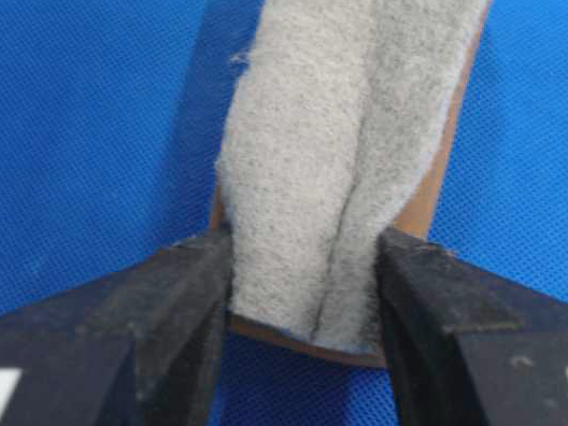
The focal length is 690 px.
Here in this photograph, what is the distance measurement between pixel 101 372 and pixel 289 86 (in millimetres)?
72

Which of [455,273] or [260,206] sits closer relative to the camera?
[455,273]

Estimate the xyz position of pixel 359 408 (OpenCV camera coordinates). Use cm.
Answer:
(1.7, 4.3, 15.0)

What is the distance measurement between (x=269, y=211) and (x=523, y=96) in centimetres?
7.7

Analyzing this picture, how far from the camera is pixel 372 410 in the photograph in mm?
149

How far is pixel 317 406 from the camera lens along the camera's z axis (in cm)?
15.2

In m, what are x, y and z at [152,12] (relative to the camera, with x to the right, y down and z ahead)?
(-0.035, -0.054, 0.183)

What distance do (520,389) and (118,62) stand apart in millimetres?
140

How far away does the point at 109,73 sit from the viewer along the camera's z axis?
18.0 centimetres

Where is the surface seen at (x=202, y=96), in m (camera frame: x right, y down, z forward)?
(-0.021, -0.030, 0.174)

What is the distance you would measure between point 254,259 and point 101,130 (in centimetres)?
7.0

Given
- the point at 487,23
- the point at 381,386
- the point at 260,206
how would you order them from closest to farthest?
the point at 260,206, the point at 381,386, the point at 487,23

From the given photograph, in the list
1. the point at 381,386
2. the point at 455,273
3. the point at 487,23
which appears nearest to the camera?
the point at 455,273

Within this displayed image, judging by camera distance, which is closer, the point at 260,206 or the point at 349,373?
the point at 260,206

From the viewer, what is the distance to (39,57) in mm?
185

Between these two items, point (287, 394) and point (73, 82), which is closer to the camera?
point (287, 394)

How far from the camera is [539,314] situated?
0.284 feet

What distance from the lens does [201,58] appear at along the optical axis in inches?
6.98

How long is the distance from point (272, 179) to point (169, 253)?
2.4 cm

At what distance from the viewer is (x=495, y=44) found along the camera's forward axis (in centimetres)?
17.0

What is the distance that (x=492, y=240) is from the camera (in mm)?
158

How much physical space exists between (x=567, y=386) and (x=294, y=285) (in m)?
0.062

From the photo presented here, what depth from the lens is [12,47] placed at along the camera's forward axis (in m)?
0.187
